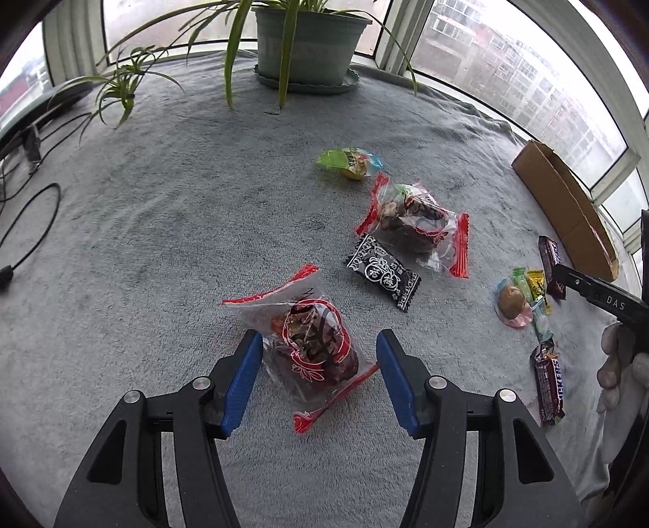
line length the black candy at (383, 272) to the spot at (392, 418): 9 cm
the green-wrapped jelly at (351, 163) distance to camera: 17 cm
the black candy at (383, 272) depth estimate: 14 cm
camera range to the spot at (192, 103): 22 cm
distance the spot at (192, 103) to the green-wrapped jelly at (351, 163): 21 cm
Euclidean distance the spot at (383, 221) to the spot at (479, 113): 46 cm
